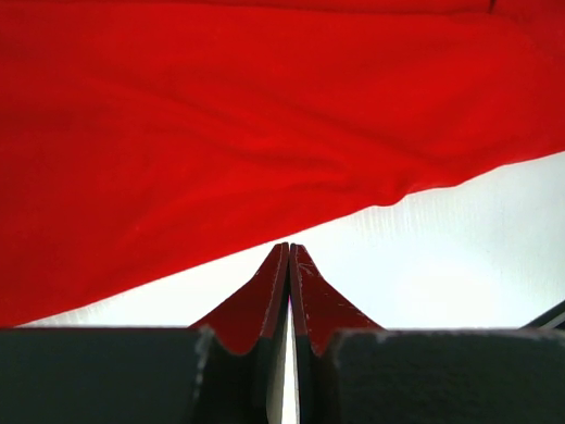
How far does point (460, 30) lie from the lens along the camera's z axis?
29.7cm

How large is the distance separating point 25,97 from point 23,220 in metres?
0.057

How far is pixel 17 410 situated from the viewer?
30 millimetres

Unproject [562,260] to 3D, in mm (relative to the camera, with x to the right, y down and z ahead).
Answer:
(293, 51, 436)

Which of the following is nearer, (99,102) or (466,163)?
(99,102)

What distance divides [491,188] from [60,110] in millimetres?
325

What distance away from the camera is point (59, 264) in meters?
0.215

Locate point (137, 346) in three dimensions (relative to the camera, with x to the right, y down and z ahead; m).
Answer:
(-0.011, 0.010, 0.033)

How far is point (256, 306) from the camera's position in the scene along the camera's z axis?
0.299 ft

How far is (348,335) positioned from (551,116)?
415mm

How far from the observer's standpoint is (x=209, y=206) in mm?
244

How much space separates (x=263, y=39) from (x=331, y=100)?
2.20 inches

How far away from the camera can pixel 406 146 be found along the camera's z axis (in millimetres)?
294

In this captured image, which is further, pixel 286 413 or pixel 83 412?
pixel 286 413

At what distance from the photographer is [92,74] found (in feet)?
0.670

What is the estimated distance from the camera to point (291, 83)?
0.817ft

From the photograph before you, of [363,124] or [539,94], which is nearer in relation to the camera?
[363,124]

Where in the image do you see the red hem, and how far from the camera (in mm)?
(214, 101), 232 mm
